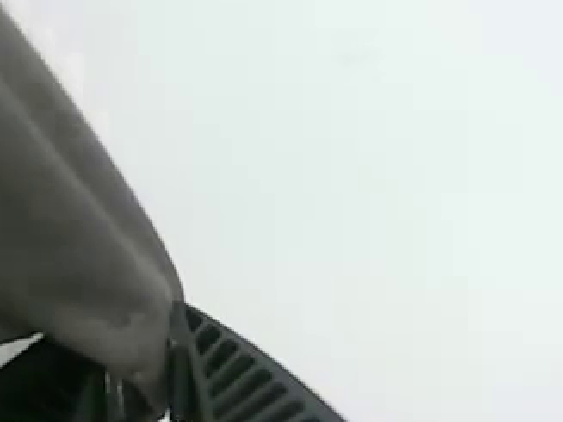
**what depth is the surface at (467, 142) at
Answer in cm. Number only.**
29.4

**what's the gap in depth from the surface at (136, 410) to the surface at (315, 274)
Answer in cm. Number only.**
20.3

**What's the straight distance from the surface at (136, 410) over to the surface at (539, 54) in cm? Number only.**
21.0

